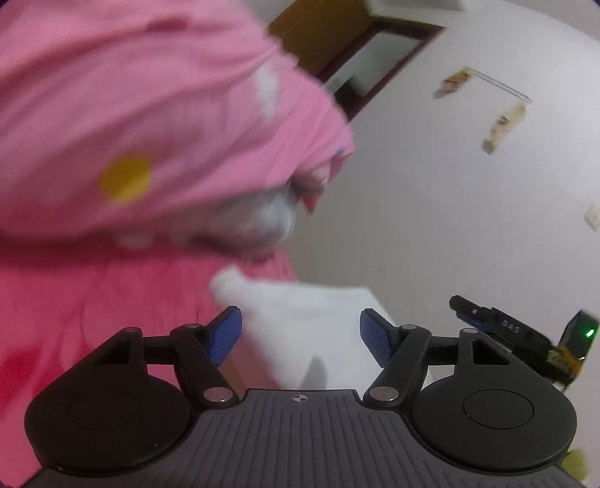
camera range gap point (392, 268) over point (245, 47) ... 3.1 ft
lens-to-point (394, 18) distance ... 5.4 ft
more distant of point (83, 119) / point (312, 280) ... Point (312, 280)
